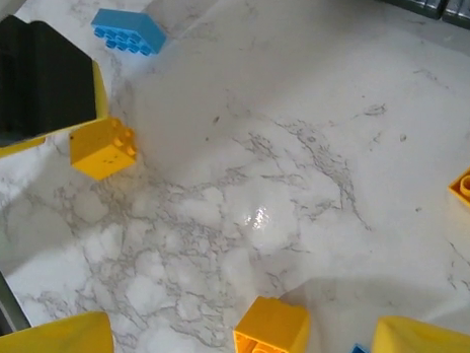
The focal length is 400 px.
[request] Someone named the side of the small yellow lego located at (270, 343) that the light blue lego located at (129, 31) is on and got it right. Which side did they name, right or left?
[reply] left
[request] Approaching the small yellow lego located at (270, 343) to sweep it over to the light blue lego located at (129, 31): come at it from the left or right, in camera terms?
[reply] right
